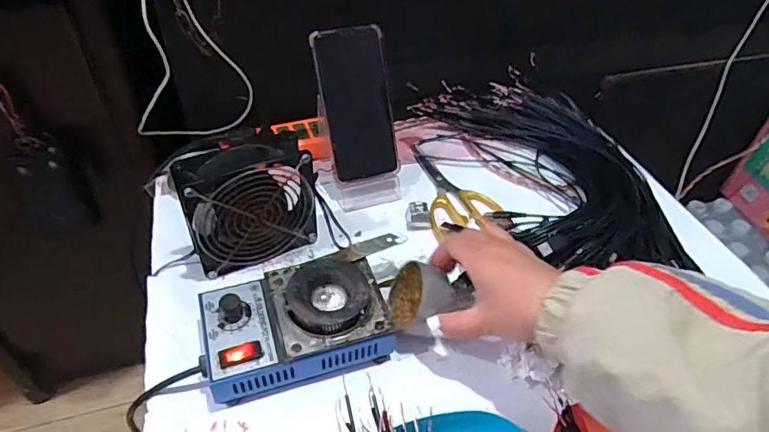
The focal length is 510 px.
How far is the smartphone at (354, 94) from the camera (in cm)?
57.4
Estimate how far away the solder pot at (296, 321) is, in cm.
44.1
